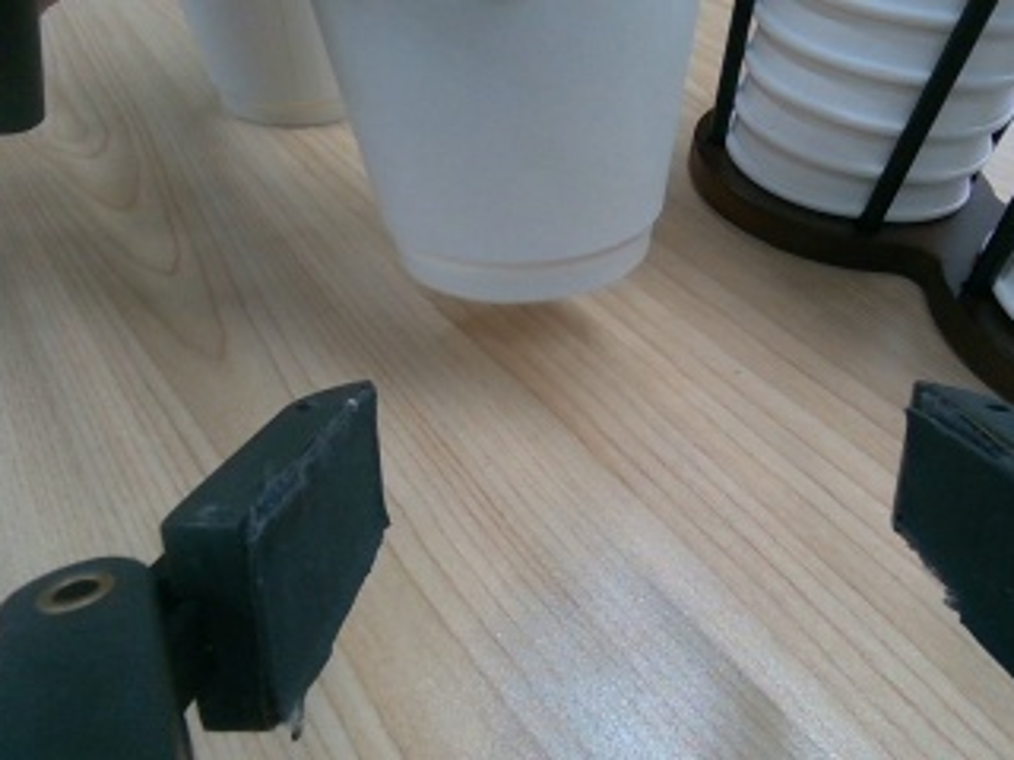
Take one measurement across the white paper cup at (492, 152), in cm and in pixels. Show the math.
Real size ≈ 6.3 cm
Edges: (362, 152), (670, 152)
Apparent size = 670 − 362 = 308 px
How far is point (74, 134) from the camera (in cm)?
24.0
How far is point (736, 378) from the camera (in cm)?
18.1
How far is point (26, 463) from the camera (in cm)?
14.6
